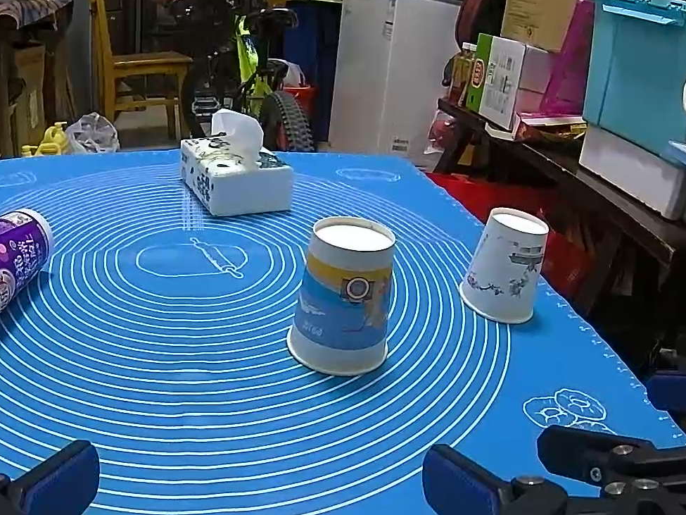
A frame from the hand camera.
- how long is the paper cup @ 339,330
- 9.7 centimetres
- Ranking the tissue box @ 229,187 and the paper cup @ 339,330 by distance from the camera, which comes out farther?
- the tissue box
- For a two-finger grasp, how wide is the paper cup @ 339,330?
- 5.5 centimetres
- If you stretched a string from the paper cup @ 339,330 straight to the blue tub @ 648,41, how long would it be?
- 76.2 centimetres
